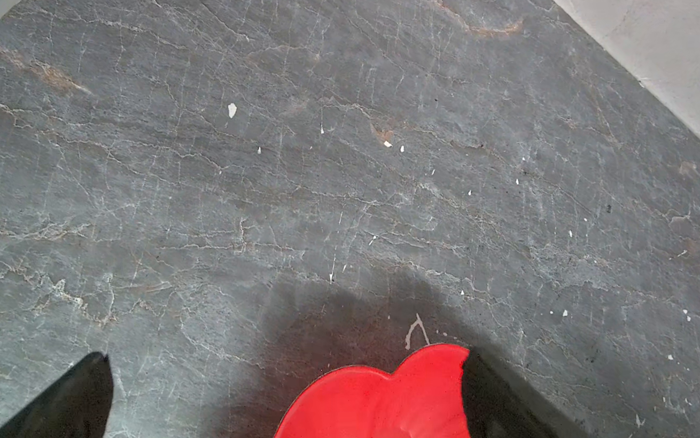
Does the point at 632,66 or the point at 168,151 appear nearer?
the point at 168,151

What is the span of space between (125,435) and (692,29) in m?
0.630

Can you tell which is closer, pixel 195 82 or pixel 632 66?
pixel 195 82

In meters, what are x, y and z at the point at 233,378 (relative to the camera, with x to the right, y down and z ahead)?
(-0.075, 0.093, 0.230)

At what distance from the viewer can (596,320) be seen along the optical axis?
0.386 meters

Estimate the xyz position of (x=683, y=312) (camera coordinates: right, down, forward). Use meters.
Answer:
(0.332, 0.083, 0.446)

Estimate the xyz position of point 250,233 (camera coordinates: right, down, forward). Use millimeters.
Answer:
(-70, 9, 242)

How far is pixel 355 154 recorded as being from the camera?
287mm

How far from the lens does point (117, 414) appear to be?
7.81 inches

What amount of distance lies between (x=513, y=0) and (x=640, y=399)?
0.377 meters

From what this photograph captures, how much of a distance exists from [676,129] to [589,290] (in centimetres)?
25.6

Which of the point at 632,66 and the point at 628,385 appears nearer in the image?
the point at 628,385

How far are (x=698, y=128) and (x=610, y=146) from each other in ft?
0.603

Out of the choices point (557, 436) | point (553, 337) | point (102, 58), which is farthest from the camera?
point (553, 337)

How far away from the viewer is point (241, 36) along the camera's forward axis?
0.251 meters

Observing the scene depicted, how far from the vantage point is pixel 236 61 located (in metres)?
0.248

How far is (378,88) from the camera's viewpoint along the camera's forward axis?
304 millimetres

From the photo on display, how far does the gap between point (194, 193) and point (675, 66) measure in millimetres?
567

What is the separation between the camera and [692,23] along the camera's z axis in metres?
0.432

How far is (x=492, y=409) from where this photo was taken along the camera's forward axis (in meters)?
0.096

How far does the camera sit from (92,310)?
195mm

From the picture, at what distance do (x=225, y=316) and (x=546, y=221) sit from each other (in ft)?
0.991

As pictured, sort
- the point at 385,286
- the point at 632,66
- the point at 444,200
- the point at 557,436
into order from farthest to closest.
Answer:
the point at 632,66 → the point at 444,200 → the point at 385,286 → the point at 557,436
